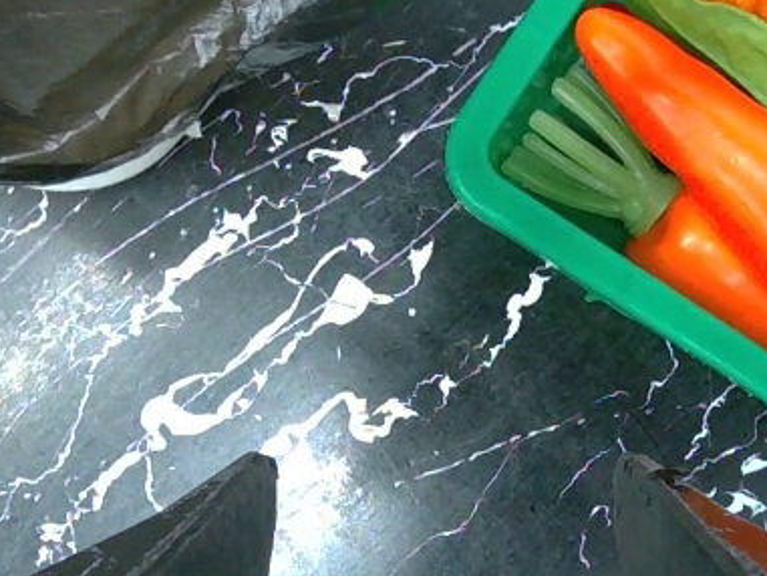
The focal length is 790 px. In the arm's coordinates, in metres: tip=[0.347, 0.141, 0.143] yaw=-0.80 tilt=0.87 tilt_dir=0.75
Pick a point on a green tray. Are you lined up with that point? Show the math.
Green tray: at (540, 216)
Spot straight below the gripper: (444, 431)
Error right in the image ≈ 0.026 m
Error up in the image ≈ 0.063 m
Image right, in the arm's axes = (cos(yaw), sin(yaw)) = (cos(-0.80), sin(-0.80)) = (0.697, -0.717)
Image up, in the arm's axes = (-sin(yaw), cos(yaw)) = (0.717, 0.697)
Move = error right × image right + error up × image up = 0.026 × (0.697, -0.717) + 0.063 × (0.717, 0.697) = (0.063, 0.025) m
Goal = tip + move = (0.347, 0.141) + (0.063, 0.025) = (0.410, 0.166) m
Length of the move = √(0.063² + 0.025²) = 0.068 m
Lined up (within 0.02 m)? 0.068 ≥ 0.02, so no
